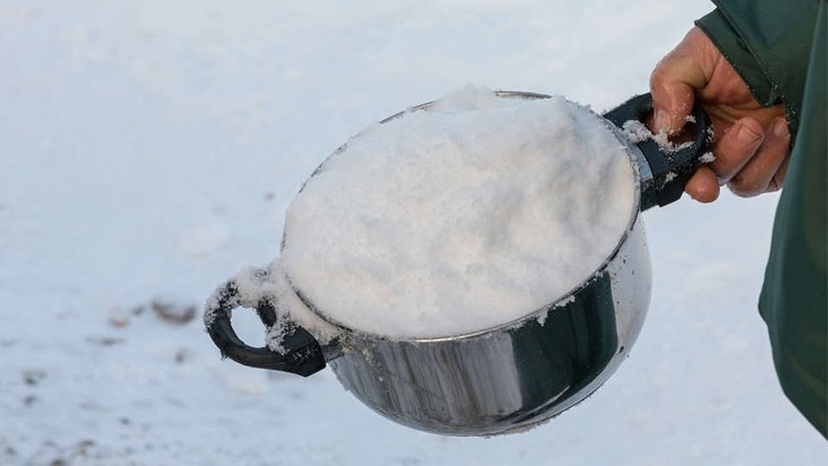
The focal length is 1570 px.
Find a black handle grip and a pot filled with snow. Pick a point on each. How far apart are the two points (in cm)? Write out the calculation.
Black handle grip: pixel (260, 357), depth ≈ 89.0 cm
Pot filled with snow: pixel (465, 259), depth ≈ 86.7 cm
Offset in the image plane ≈ 12.8 cm
Depth offset = 89.0 - 86.7 = 2.3 cm
Straight-line distance = √(offset in the image plane² + depth offset²) = √(12.8² + 2.3²) = 13.0 cm
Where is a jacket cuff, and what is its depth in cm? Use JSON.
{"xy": [739, 58], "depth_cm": 102.4}
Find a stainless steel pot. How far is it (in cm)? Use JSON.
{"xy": [503, 353], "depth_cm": 86.1}
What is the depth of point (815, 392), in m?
0.797
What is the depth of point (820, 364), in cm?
78.6
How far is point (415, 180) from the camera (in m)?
0.891
